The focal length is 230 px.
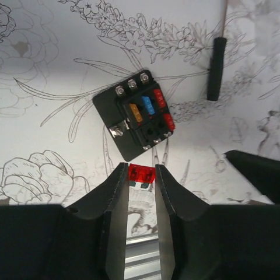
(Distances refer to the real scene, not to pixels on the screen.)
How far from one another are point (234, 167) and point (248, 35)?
18.4 cm

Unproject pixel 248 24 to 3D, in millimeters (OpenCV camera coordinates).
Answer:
(137, -146, 285)

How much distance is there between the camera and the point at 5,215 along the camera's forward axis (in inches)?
1.35

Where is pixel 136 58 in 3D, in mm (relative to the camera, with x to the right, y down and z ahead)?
(-3, -87, 243)

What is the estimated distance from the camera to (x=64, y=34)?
0.211m

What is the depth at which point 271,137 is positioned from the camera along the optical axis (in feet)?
1.200

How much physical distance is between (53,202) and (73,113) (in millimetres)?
102

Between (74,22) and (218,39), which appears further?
(218,39)

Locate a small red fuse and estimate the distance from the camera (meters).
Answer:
(141, 172), 0.146 meters

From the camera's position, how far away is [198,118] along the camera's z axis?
0.977 feet

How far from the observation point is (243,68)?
0.303 meters

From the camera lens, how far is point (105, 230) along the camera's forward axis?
0.060 metres

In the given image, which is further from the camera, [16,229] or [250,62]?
[250,62]

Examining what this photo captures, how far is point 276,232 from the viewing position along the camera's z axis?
0.032 metres

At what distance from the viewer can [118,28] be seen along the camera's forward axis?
0.228m

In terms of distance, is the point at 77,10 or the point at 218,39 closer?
the point at 77,10

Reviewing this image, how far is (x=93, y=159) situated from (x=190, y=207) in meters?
0.194

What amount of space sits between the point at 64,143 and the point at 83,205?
0.172 meters

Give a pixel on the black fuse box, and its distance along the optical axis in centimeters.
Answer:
(133, 119), 23.9 centimeters
